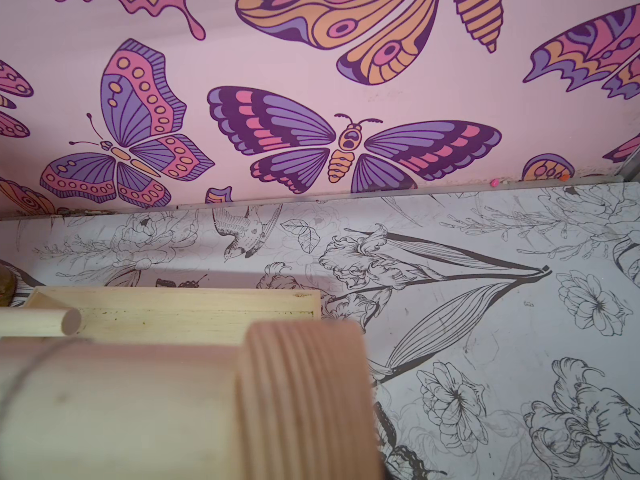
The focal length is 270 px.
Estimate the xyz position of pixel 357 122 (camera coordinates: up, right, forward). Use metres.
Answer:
(0.143, 0.046, 0.353)

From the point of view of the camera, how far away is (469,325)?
0.287 m

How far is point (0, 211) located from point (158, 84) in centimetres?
43.2

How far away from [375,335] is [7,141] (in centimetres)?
55.9

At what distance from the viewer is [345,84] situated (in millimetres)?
318

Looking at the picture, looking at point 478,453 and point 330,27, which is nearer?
point 478,453

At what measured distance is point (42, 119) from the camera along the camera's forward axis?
335 mm

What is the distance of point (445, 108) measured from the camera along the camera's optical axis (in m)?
0.343

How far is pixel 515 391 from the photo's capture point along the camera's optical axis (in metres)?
0.252

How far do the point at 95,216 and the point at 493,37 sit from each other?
588 millimetres

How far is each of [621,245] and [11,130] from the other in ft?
2.568

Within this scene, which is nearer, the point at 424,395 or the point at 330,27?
the point at 424,395

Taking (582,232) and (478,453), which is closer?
(478,453)

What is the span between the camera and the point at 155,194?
0.428m

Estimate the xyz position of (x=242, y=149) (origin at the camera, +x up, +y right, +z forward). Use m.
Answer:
(0.121, -0.113, 0.376)

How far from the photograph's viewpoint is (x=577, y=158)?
0.396 m

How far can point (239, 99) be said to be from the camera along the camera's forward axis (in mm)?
326

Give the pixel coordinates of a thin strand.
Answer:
[18, 379]
